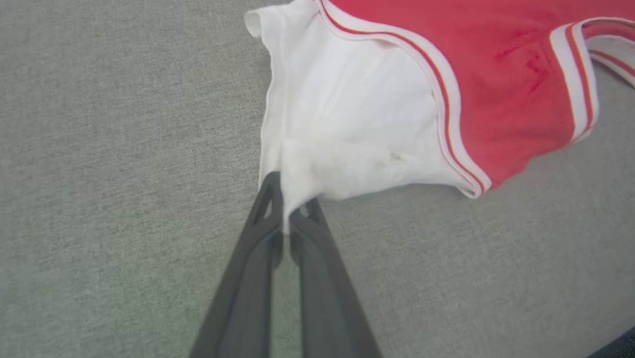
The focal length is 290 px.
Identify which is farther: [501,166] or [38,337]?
[501,166]

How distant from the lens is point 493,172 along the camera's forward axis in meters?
0.161

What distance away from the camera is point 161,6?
181 millimetres

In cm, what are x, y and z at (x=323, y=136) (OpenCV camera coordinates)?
(0.2, -2.1, 14.0)

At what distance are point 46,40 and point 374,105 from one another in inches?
8.43

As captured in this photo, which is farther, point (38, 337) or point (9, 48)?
point (9, 48)

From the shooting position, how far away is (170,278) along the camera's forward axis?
13.4 centimetres

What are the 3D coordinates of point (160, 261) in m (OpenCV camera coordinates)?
(-0.075, 0.039, 0.135)

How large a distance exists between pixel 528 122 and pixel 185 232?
196 millimetres

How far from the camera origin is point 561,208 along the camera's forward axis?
6.80 inches

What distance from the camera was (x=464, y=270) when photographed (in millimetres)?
156

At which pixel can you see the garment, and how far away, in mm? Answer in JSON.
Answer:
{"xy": [490, 62], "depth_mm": 166}

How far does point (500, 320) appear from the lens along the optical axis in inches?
6.01

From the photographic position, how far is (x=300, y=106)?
0.147 meters

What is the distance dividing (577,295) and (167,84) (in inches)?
10.22

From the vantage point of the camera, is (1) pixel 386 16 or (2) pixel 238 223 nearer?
(2) pixel 238 223

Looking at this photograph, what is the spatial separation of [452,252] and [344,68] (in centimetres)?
11.3

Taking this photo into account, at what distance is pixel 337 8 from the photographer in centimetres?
17.0
